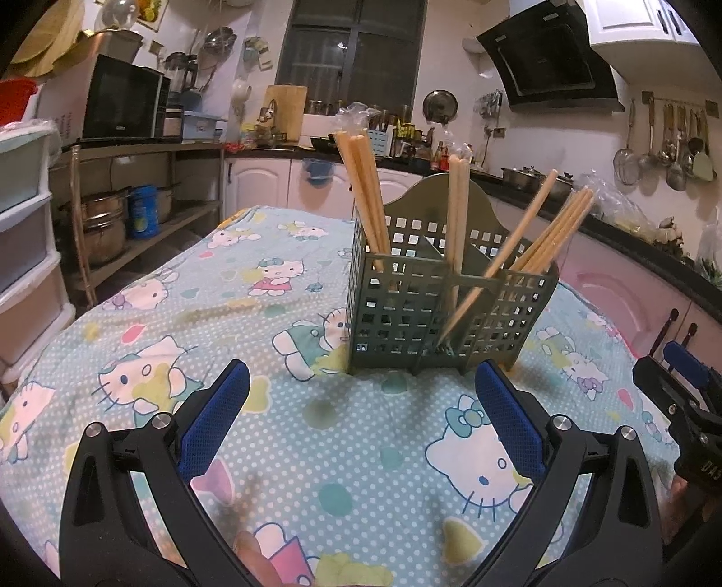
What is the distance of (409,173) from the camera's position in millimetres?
1601

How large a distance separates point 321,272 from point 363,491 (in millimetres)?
296

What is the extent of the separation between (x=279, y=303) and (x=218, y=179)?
5.017 feet

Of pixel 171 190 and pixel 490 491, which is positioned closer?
pixel 490 491

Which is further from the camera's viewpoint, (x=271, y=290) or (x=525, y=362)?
(x=271, y=290)

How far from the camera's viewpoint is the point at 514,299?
210 mm

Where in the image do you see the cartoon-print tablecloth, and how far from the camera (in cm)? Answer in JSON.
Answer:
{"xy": [190, 325], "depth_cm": 23.1}

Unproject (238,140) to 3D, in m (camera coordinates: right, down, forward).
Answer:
(-0.938, -1.132, 1.774)

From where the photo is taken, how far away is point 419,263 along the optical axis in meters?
0.185

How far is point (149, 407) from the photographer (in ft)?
0.451

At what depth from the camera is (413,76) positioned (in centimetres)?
178.6

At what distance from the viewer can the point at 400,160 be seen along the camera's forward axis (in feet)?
6.205

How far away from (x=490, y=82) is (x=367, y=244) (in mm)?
2391

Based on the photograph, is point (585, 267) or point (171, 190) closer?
point (585, 267)

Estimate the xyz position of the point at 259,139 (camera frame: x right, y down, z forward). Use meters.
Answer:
(-0.735, -1.076, 1.719)

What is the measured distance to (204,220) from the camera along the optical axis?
1475 millimetres

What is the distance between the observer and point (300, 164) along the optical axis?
1.494m

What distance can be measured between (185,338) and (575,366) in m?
0.420
